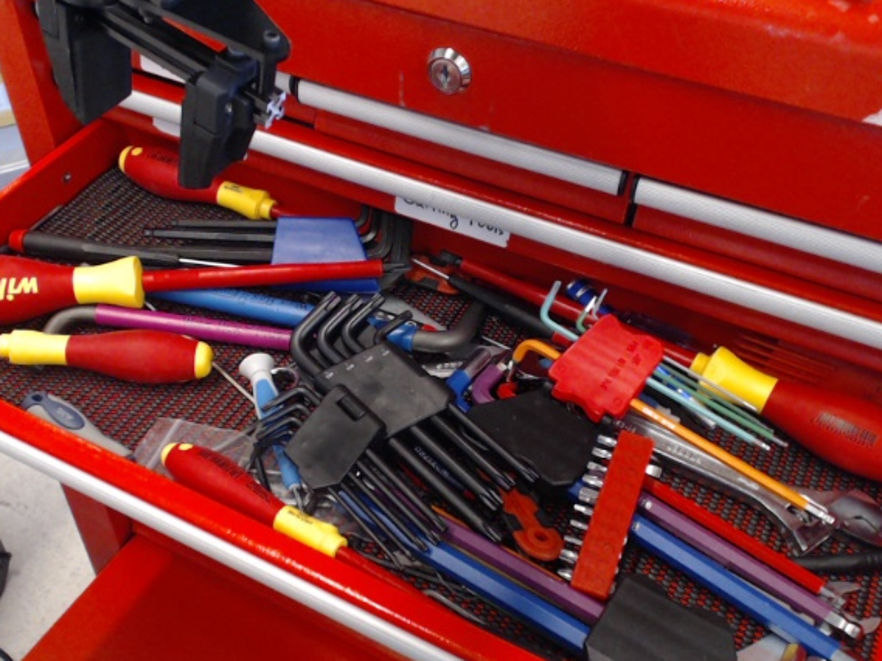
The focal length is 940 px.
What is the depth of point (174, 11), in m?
0.279
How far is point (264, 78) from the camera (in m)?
0.286
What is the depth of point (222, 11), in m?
0.284
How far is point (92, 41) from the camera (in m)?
0.318
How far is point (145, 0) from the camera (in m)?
0.280
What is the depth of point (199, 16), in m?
0.280
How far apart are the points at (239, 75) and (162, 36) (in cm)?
3.3
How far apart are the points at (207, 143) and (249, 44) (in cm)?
3.8
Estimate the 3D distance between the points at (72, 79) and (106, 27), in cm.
2.4
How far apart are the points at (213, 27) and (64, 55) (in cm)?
6.6
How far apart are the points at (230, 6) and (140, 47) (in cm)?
3.8
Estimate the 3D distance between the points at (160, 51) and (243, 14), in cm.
3.4
